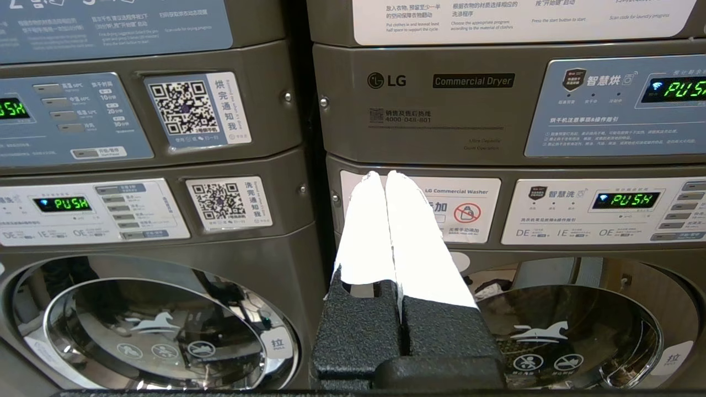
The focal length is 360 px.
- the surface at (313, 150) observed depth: 49.9cm
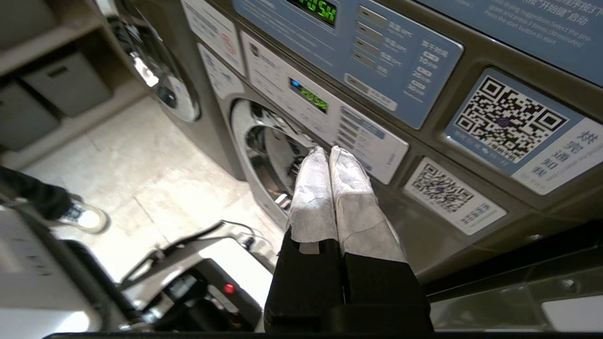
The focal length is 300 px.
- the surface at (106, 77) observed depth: 177.7cm
